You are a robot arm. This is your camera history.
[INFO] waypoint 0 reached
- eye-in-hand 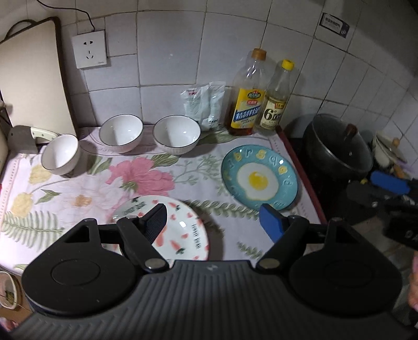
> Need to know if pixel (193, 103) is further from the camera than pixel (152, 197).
yes
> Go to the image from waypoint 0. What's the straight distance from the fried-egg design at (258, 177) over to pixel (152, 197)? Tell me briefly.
About 265 mm.
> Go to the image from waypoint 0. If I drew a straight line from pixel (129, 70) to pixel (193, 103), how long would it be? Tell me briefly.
Around 191 mm, point to point.
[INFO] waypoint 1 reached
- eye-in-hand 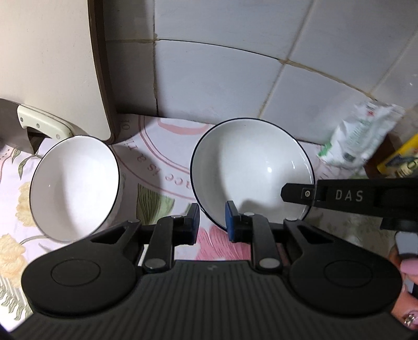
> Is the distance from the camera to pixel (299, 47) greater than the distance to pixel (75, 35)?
yes
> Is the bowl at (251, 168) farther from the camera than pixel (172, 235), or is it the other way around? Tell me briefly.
The bowl at (251, 168), it's more distant.
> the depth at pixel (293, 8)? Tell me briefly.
134 mm from the camera.
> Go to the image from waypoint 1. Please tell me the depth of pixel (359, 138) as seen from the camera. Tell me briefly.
That's 224 mm.
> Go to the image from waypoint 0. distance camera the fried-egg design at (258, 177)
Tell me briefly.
485 mm, roughly.
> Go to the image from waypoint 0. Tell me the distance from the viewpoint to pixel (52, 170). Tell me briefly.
It's roughly 347 mm from the lens.
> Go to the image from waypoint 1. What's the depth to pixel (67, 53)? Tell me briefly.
About 135 mm from the camera.
